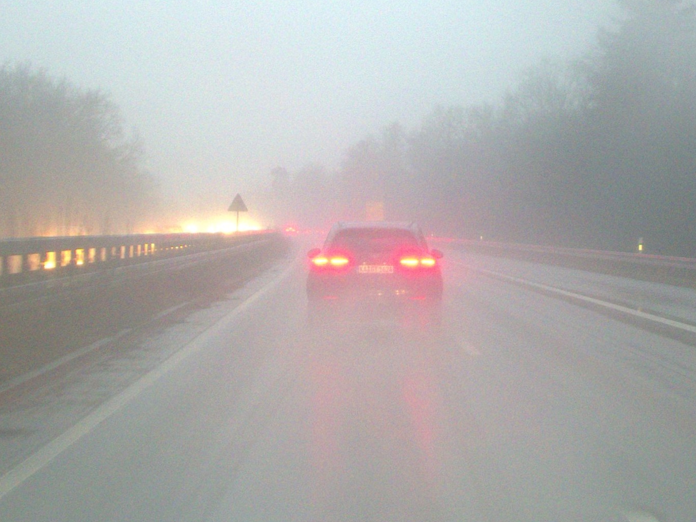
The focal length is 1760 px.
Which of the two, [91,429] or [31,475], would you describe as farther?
[91,429]

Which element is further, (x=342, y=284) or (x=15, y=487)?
(x=342, y=284)

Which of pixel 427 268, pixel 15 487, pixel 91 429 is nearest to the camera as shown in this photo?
pixel 15 487

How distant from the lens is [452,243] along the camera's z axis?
74.9 ft

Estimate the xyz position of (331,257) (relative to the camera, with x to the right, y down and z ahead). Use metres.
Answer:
(-0.22, -0.05, 22.72)

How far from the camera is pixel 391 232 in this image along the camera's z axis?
74.6ft

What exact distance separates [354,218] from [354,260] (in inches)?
21.0

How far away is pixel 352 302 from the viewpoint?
22.7 m

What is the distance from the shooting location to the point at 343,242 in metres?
22.8

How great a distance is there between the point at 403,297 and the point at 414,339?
57cm

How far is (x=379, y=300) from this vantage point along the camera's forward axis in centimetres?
2273

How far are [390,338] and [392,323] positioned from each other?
0.20 meters

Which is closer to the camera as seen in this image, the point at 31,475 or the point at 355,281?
the point at 31,475

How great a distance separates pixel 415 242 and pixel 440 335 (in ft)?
4.04

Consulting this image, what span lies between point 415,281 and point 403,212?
0.90 meters

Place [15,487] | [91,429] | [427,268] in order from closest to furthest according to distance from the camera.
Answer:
1. [15,487]
2. [91,429]
3. [427,268]

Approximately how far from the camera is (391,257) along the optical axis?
2268 cm

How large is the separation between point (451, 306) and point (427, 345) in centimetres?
65

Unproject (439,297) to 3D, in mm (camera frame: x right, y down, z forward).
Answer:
(1188, 469, 22752)

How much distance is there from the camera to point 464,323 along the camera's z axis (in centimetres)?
2286

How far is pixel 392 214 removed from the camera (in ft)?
74.4

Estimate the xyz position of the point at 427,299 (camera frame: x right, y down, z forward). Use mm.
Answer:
(1022, 498, 22614)

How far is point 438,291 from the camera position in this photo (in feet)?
74.4
